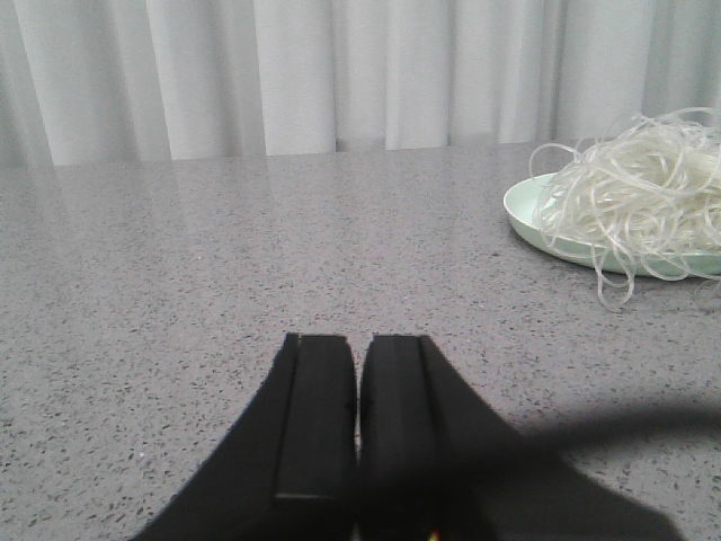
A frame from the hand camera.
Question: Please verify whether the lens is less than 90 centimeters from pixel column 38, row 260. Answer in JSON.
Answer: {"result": true}

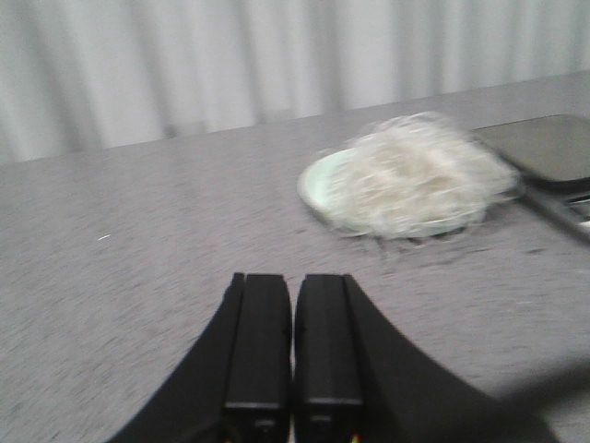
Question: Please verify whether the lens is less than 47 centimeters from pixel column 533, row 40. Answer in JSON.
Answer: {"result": false}

